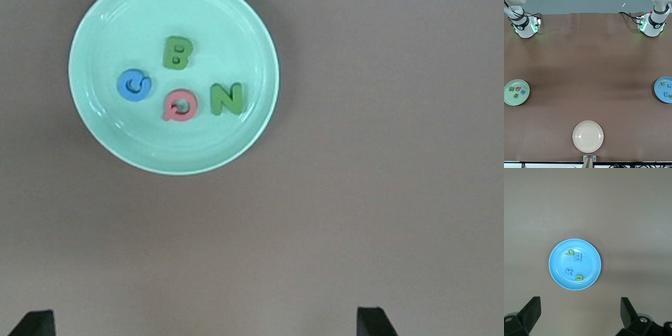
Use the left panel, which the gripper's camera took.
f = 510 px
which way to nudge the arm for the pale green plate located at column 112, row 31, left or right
Left, no doubt.
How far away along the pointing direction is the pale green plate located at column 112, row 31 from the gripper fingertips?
Estimated 13.4 in.
